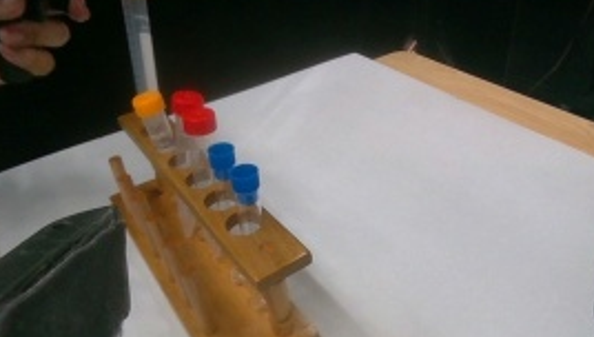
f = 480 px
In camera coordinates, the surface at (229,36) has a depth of 137.2 cm.
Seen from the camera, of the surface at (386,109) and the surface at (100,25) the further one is the surface at (100,25).
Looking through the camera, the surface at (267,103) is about 61.3 cm away.
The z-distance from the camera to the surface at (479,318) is 31.4 cm.
